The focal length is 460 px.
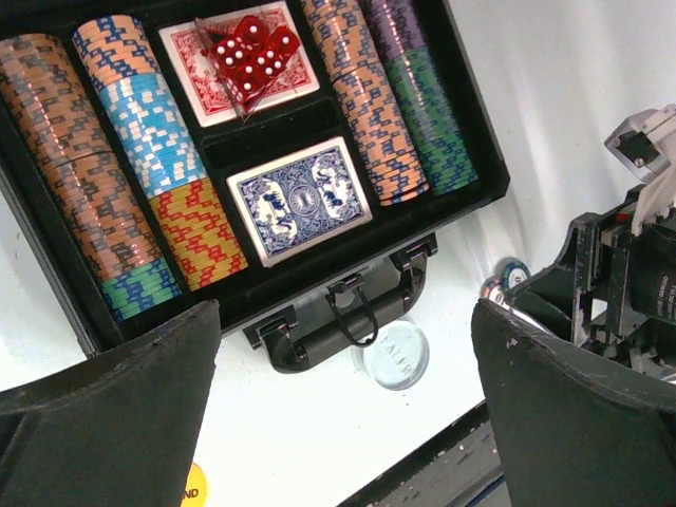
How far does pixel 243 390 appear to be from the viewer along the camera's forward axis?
12.99 inches

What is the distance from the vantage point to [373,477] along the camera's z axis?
370 mm

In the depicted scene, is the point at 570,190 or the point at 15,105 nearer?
the point at 15,105

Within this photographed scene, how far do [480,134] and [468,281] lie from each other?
12.9 centimetres

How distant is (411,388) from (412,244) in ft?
0.43

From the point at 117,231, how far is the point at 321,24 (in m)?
0.20

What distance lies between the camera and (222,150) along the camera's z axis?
0.31 meters

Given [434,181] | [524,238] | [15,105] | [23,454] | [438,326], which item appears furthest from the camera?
[524,238]

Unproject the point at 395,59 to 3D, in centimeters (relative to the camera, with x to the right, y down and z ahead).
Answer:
(4.3, -14.4, 33.6)

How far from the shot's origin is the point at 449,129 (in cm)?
34.4

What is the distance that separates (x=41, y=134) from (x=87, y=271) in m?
0.08

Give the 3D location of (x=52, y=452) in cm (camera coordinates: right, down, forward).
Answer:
(-4.2, 2.9, 6.7)

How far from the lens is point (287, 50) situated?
0.29 meters

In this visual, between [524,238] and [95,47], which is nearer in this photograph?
[95,47]

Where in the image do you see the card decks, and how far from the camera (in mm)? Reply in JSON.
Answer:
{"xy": [302, 202], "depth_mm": 320}

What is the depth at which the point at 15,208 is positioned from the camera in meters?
0.24

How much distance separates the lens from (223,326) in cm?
27.9

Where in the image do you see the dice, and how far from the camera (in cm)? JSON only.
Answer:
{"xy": [244, 53], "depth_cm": 28.4}

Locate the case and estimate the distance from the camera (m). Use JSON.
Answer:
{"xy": [385, 226], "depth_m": 0.329}

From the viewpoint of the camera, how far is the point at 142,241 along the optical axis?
0.27 m
